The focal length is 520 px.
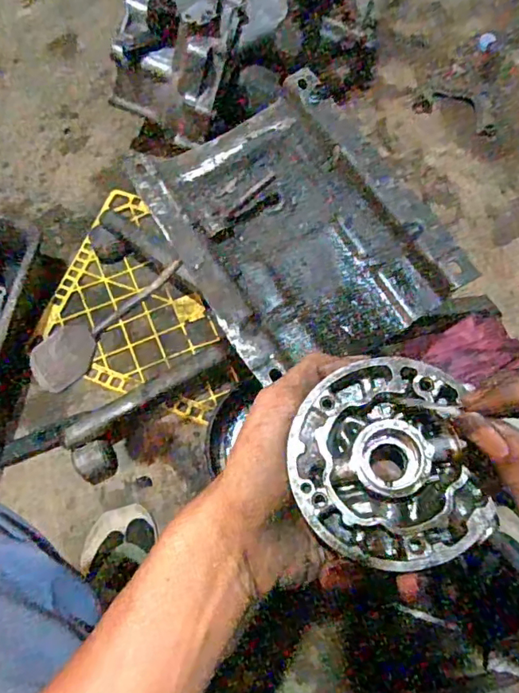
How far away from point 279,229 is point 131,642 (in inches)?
11.76

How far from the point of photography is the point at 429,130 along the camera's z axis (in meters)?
0.906

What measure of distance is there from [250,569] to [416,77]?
37.51 inches

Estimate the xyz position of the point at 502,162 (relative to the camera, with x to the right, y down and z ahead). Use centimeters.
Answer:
(41.4, -31.4, 88.3)

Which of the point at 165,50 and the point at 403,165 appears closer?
the point at 165,50

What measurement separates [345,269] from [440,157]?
0.608 meters

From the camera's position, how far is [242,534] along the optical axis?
9.82 inches

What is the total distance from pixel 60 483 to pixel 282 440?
60.9 centimetres

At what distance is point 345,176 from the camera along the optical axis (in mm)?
417

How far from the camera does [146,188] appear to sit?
1.324 ft

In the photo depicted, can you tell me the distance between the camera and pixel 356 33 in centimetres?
79.9

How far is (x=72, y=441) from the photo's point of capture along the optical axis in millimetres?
693

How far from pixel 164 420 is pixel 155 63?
502 mm

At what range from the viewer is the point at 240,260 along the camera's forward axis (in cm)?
40.3

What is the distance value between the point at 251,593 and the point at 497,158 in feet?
2.864

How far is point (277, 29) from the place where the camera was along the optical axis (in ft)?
2.529

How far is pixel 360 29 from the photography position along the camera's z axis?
0.800 m

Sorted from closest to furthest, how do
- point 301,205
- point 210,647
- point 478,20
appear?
1. point 210,647
2. point 301,205
3. point 478,20

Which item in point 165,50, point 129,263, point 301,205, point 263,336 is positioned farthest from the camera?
point 129,263

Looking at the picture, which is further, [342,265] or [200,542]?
[342,265]

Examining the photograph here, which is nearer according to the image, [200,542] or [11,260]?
[200,542]

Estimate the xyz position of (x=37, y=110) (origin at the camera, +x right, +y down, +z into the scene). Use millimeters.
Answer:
(-408, -433, 952)

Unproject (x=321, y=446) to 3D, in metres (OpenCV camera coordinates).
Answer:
(0.030, 0.048, 0.250)
